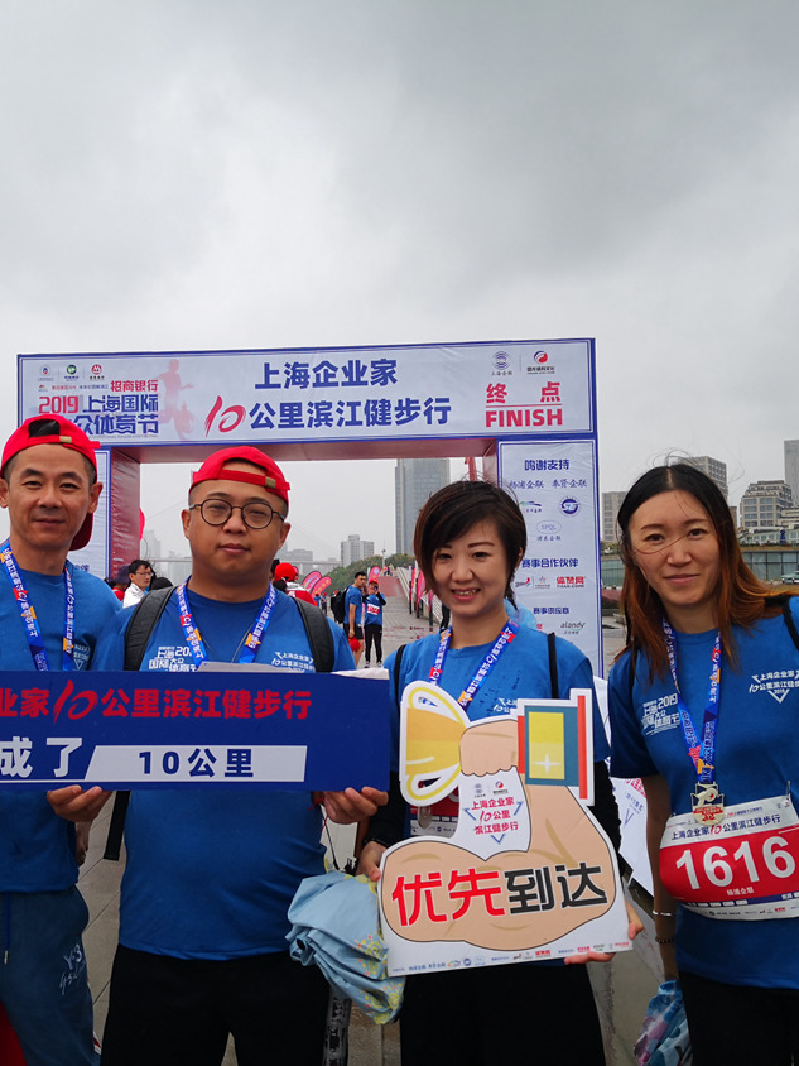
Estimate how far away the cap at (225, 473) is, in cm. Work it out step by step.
Edges: (192, 473), (290, 485)
Actual size ≈ 17.0 cm
Apparent size = √((290 − 192)² + (485 − 473)²) = 99 px
Focal length ≈ 1110 px
Depth = focal length × actual size / apparent size = 1110 × 17.0 / 99 = 190.6 cm
